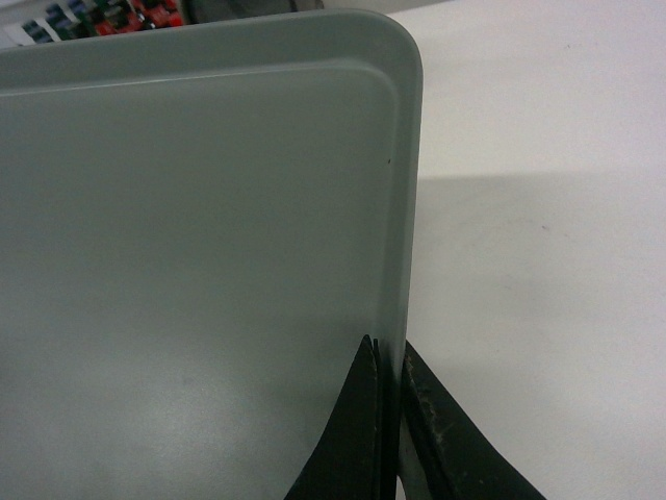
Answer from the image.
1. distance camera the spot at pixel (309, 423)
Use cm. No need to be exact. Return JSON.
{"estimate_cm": 10}
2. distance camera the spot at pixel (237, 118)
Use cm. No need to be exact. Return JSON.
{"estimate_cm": 15}
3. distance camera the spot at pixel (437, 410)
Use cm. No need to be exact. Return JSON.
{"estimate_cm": 7}
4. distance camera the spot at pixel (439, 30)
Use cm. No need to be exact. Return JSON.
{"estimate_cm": 37}
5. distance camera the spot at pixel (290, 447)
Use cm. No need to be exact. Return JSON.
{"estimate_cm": 10}
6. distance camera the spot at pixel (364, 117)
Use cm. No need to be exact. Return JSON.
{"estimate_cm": 14}
